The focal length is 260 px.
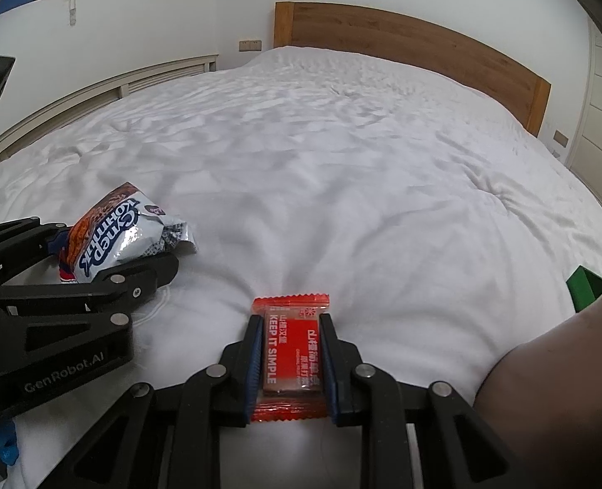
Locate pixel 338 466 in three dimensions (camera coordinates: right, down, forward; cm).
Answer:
(1.5, 7.9, 6.5)

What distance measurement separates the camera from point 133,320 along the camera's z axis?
0.328 ft

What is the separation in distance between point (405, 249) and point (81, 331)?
0.516 feet

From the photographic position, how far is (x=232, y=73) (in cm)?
64.1

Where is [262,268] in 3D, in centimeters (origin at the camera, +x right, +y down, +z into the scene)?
(-1.9, 1.2, 12.7)

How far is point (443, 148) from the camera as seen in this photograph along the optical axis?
0.982ft

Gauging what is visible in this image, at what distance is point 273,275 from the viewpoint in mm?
124

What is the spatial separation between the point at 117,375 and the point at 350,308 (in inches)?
4.32

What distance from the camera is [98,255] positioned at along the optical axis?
94mm

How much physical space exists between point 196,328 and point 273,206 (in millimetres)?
88

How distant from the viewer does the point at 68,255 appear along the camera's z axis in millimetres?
95

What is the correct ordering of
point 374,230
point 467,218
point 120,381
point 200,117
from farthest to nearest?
point 200,117 > point 467,218 > point 374,230 > point 120,381

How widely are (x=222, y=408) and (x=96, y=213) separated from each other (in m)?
0.12

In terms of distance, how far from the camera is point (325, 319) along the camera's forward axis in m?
0.10

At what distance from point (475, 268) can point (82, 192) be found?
0.984 feet

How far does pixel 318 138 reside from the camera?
0.25 meters

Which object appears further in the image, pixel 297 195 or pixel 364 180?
pixel 364 180

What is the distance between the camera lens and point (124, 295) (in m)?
0.09

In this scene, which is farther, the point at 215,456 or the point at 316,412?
the point at 316,412

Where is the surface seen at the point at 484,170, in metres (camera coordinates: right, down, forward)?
(0.240, -0.099, 0.262)

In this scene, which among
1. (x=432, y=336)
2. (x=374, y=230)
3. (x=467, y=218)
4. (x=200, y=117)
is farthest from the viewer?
(x=200, y=117)

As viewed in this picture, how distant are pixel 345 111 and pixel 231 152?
0.26 meters
